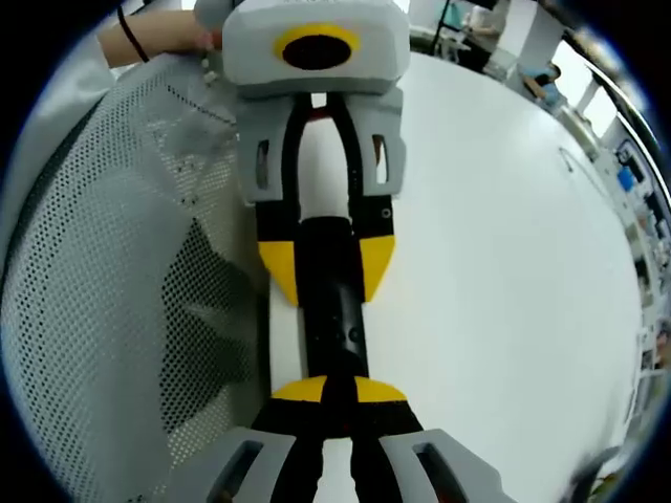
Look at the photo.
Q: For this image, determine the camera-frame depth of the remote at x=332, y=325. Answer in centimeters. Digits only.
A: 13.4
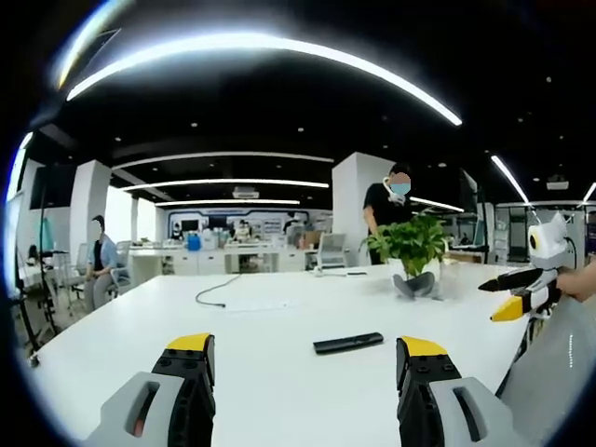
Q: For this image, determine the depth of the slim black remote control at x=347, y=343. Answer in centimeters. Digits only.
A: 35.6
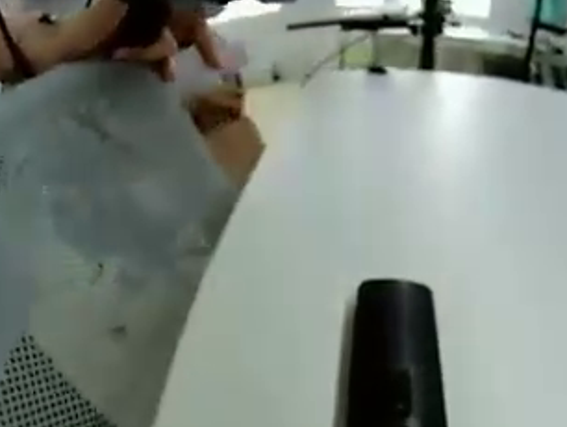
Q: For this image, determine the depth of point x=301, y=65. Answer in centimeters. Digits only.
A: 400.9
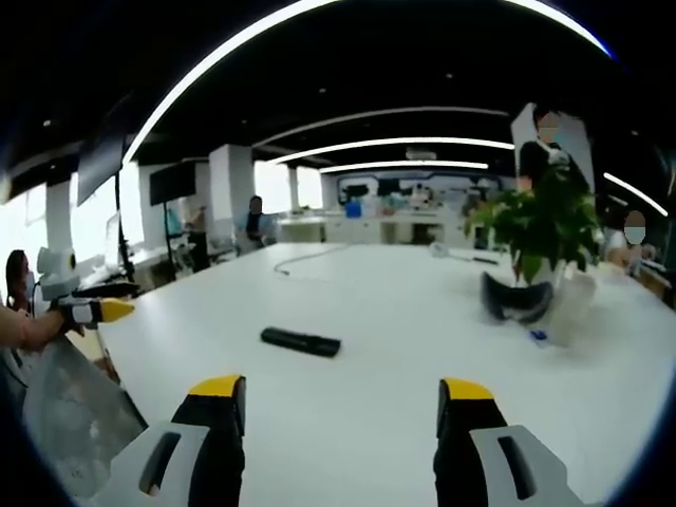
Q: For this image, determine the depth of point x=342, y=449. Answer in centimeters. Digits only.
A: 18.0
